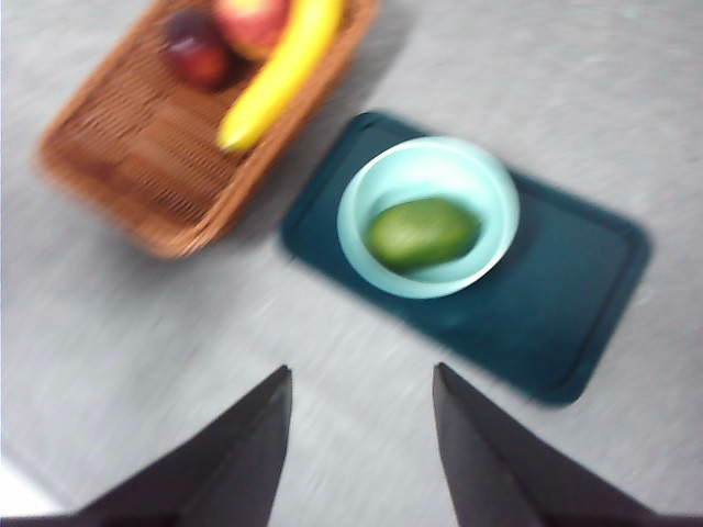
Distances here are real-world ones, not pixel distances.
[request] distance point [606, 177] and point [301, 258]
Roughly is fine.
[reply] 0.26 meters
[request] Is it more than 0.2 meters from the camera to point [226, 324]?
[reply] yep
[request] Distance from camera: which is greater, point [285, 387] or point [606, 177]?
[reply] point [606, 177]
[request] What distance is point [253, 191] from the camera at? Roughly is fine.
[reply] 0.44 meters
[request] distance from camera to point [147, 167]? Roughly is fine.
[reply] 0.46 meters
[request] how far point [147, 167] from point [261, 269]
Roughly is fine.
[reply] 0.15 meters
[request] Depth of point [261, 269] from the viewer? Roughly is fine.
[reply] 0.42 meters
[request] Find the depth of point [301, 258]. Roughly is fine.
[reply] 0.41 meters
